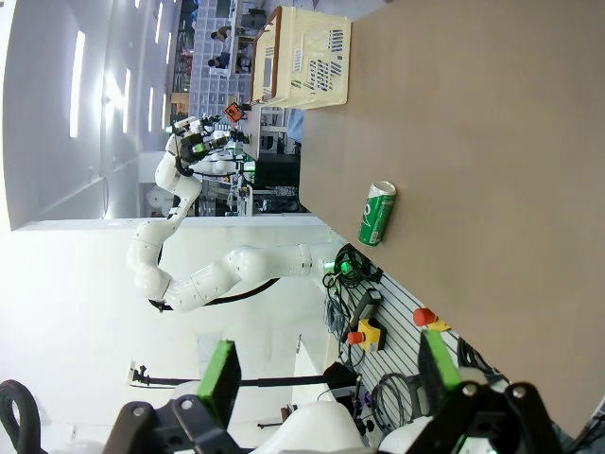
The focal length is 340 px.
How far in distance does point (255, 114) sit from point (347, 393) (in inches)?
94.99

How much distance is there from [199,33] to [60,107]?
144.18 inches

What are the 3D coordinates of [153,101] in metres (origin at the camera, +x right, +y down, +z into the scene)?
(-2.745, -2.441, 5.541)

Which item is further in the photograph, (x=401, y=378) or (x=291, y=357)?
(x=291, y=357)

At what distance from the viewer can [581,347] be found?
0.923ft

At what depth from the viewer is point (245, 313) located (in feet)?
6.805

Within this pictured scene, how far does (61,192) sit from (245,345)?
2.188 meters

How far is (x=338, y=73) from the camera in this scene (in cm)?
83.9

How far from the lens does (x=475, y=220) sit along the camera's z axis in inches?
18.33

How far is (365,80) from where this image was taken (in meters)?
0.764

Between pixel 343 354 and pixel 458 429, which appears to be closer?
pixel 458 429

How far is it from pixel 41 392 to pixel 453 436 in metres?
2.921

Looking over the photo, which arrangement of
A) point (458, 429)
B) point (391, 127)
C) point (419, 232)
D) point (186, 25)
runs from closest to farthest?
point (458, 429) < point (419, 232) < point (391, 127) < point (186, 25)

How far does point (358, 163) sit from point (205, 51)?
18.702 ft

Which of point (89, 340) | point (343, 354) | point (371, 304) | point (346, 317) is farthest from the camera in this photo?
point (89, 340)

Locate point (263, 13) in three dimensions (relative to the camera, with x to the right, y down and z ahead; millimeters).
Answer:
(-685, -3780, 4983)

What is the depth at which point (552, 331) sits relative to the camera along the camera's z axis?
327 millimetres

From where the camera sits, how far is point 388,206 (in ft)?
2.216

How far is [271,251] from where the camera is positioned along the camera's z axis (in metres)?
1.139

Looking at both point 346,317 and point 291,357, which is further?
point 291,357

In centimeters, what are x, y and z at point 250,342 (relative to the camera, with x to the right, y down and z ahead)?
(-34.4, 69.8, 212.1)

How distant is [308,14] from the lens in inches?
30.04

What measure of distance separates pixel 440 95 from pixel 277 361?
2051 mm
